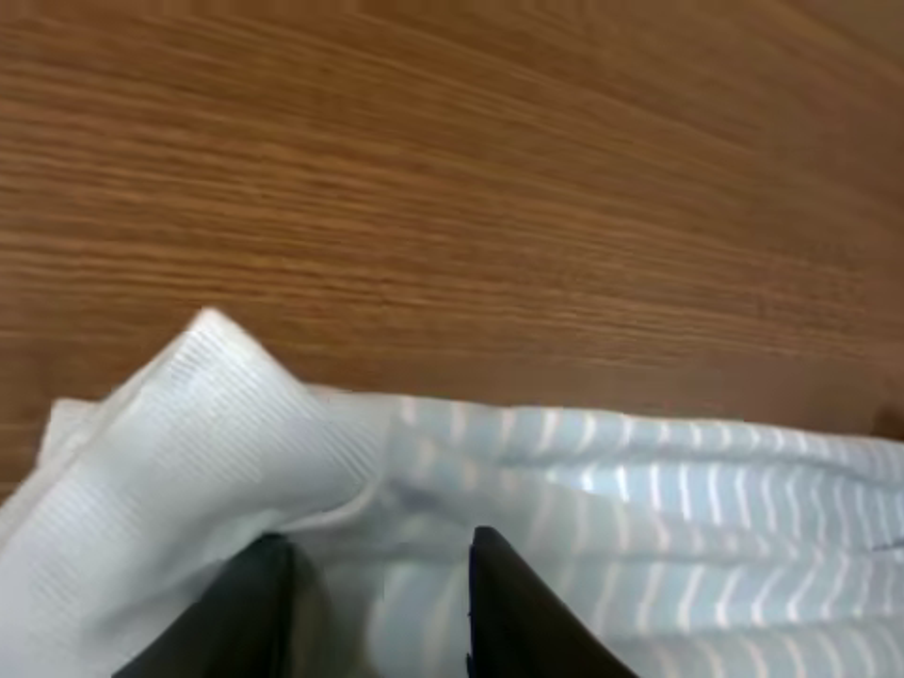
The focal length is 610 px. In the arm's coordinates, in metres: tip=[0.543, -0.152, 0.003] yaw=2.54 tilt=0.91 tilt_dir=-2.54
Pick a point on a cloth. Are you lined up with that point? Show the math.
Cloth: at (752, 548)
Where the gripper would land if it went straight down: (340, 559)
Error right in the image ≈ 0.111 m
Error up in the image ≈ 0.005 m
Image right, in the arm's axes = (cos(yaw), sin(yaw)) = (cos(2.54), sin(2.54)) = (-0.824, 0.566)
Image up, in the arm's axes = (-sin(yaw), cos(yaw)) = (-0.566, -0.824)
Move = error right × image right + error up × image up = 0.111 × (-0.824, 0.566) + 0.005 × (-0.566, -0.824) = (-0.094, 0.059) m
New position = tip + move = (0.543, -0.152) + (-0.094, 0.059) = (0.449, -0.093) m
Distance to move = √((-0.094)² + 0.059²) = 0.111 m
Lined up (within 0.02 m)? 0.111 ≥ 0.02, so no
